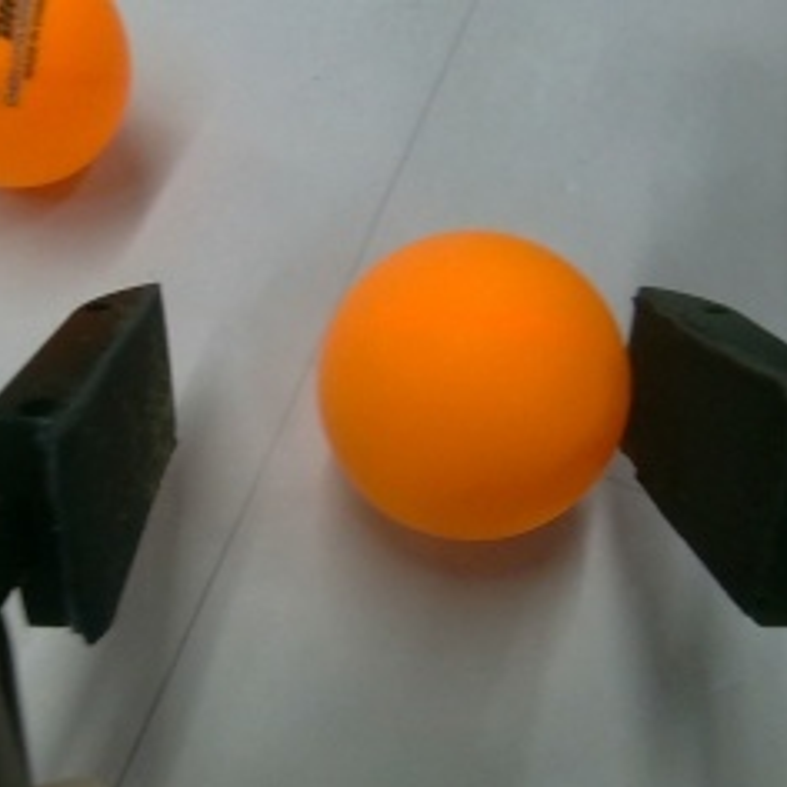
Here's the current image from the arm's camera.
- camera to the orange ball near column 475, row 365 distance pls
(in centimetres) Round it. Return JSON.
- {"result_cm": 8}
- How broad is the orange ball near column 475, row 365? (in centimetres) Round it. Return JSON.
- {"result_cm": 4}
